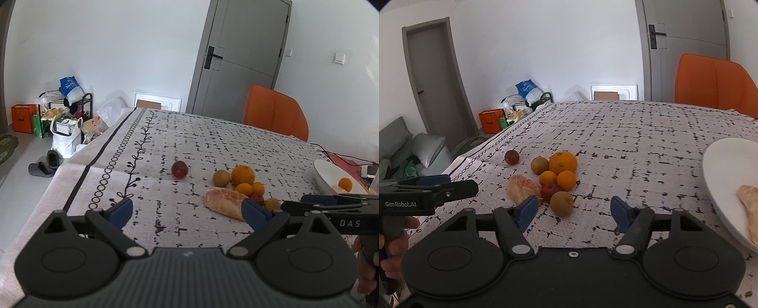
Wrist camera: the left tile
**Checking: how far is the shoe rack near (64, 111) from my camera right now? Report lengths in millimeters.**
1440mm from the camera.

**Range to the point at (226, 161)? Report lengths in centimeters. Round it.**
About 32cm from the camera.

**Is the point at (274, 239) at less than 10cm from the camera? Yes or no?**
yes

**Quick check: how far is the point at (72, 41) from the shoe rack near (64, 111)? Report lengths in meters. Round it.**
Looks like 0.77m.

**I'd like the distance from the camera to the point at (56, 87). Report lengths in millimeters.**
Somewhere near 1450mm.

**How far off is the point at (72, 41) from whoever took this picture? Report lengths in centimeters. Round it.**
About 123cm.

